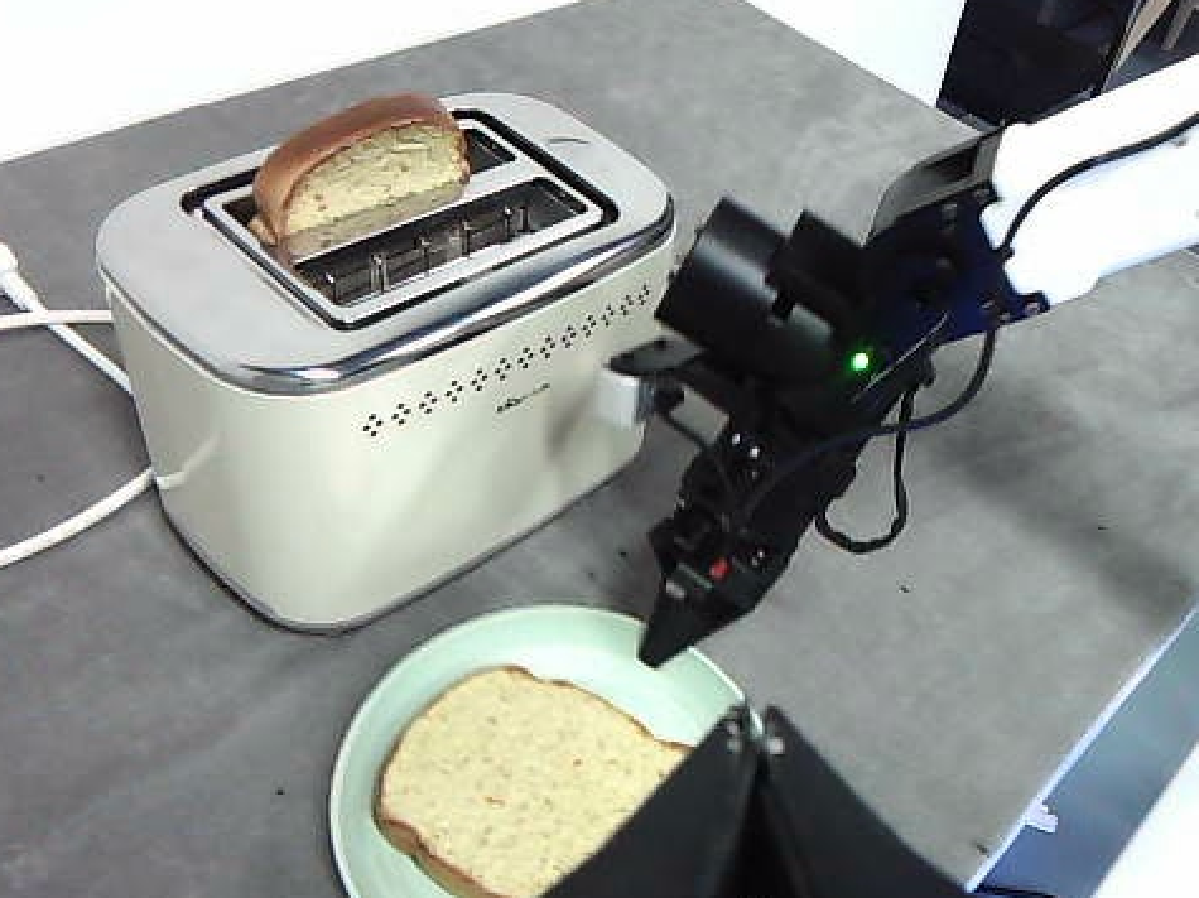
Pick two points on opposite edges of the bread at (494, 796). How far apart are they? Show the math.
Actual span ≈ 11.0 cm
Opposite edges: (427, 870), (589, 694)
Span in the image = √((589 − 427)² + (870 − 694)²) = 239 px
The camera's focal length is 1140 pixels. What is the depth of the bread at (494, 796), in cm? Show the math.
Distance = focal length × actual span / span in the image = 1140 × 11.0 / 239 = 52.5 cm
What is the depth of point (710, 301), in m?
0.471
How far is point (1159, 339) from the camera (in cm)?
88.2
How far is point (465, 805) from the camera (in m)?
0.510
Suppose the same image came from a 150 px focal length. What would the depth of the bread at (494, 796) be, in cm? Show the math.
Distance = focal length × actual span / span in the image = 150 × 11.0 / 239 = 6.9 cm
